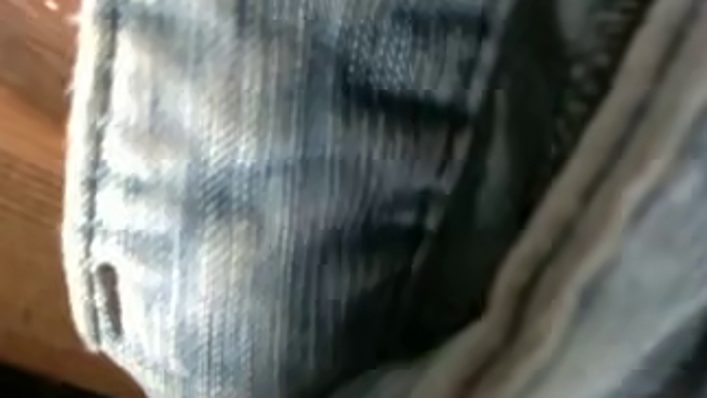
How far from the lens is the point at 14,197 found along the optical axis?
0.13 meters

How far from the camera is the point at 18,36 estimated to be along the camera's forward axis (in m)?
0.10

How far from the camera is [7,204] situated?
0.433ft

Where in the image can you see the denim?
(447,141)

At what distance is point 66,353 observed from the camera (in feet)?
0.59

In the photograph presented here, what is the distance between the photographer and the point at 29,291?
6.15 inches
